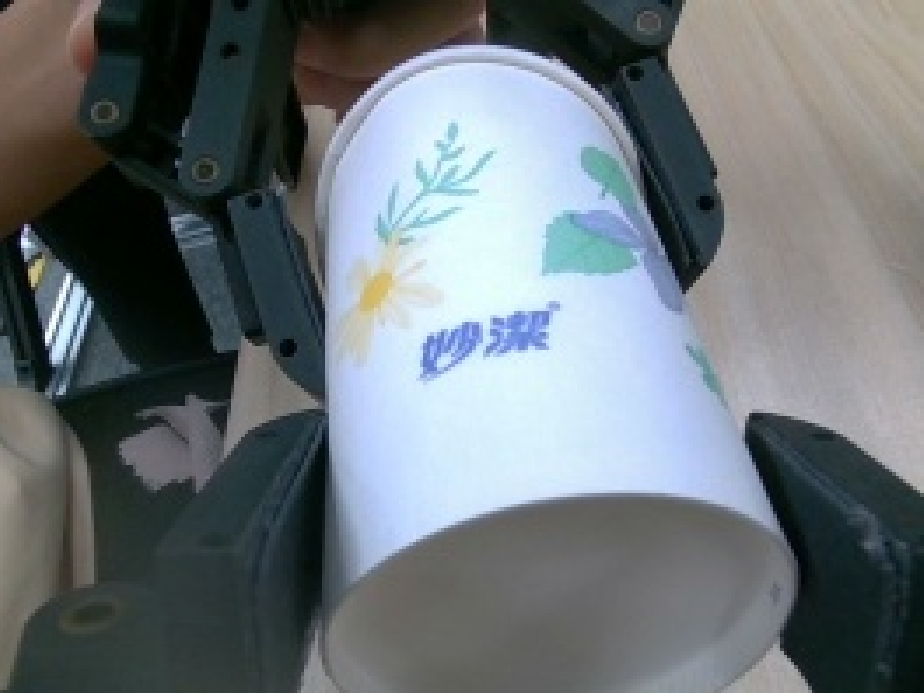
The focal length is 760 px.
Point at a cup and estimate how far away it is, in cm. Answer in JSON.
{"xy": [558, 561], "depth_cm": 7.6}
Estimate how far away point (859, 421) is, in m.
0.178
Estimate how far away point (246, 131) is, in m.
0.134
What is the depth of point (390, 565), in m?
0.074
